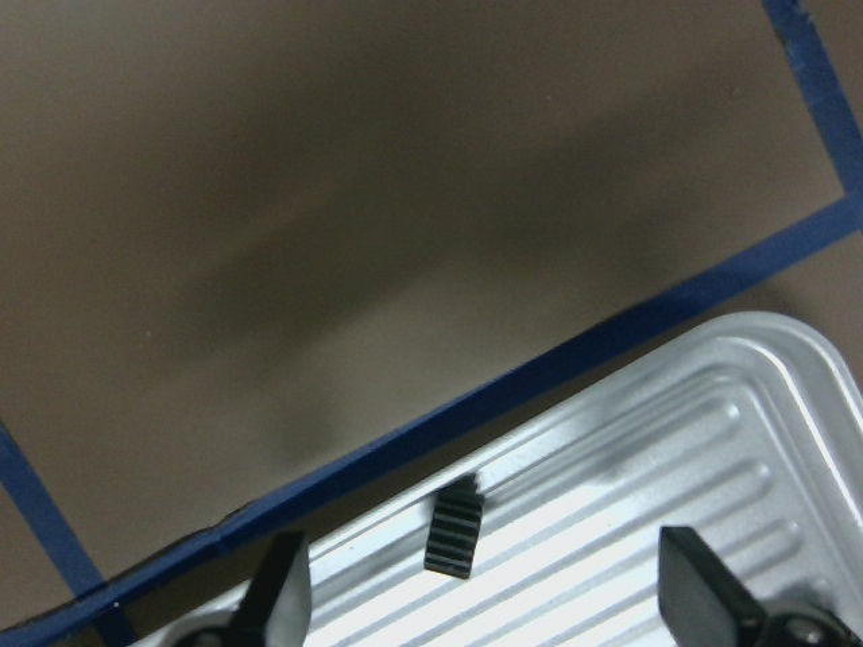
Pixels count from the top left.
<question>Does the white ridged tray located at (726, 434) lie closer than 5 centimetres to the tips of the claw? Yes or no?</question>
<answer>No</answer>
